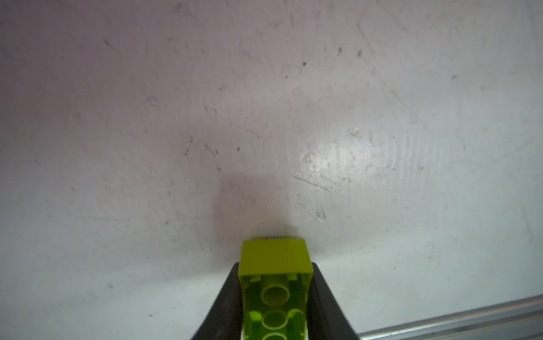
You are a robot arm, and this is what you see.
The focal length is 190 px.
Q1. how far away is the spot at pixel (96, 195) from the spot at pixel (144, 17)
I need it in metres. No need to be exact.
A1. 0.07 metres

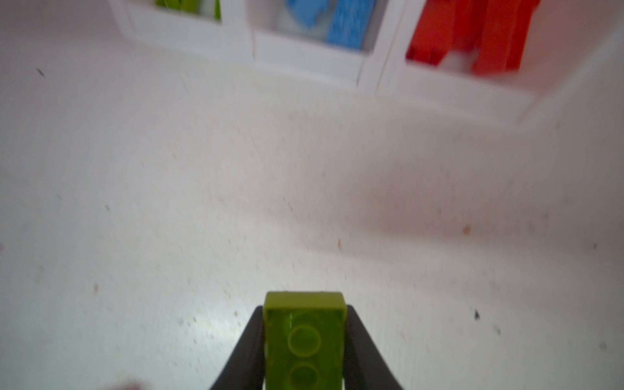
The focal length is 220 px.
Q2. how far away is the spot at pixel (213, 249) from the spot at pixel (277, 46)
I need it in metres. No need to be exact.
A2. 0.18 metres

